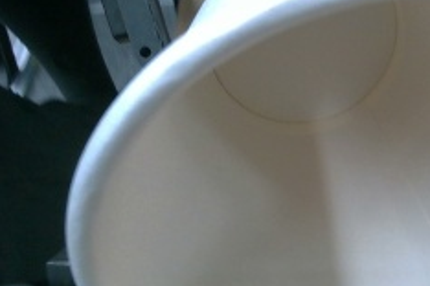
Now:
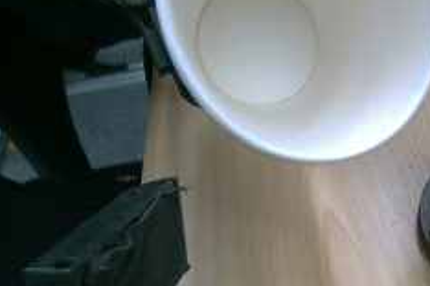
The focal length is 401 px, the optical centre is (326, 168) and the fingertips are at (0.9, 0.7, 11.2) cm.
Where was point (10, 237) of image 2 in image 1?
[18, 162]
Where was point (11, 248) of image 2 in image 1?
[16, 174]
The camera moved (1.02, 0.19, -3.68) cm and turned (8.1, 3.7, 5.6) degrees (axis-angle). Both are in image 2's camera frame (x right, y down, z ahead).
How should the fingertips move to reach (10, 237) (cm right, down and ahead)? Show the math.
Match in image 1: (18, 162)
Lens distortion: small
Corrected for the turn = (18, 162) rotated by (-8.1, -3.7, -5.6) degrees = (-26, 254)
Disparity in x = -26 - 10 = -36 px
Pixels from centre = -26 - 326 = -352 px
Depth = (focal length · move right - pixels from centre · move ahead) / disparity = (401 · 1.02 - (-352) · (-3.68)) / (-36) = (409.02 - 1295.36) / (-36) = -886.34 / (-36) = 24.6 cm
Right of the camera ≈ -19.6 cm
Down from the camera ≈ 4.3 cm
Offset = (right, down, depth) - fingertips = (-19.6, 4.3, 24.6) - (0.9, 0.7, 11.2) = (-20.5, 3.6, 13.4) cm
Is that point where the fingertips would close? no
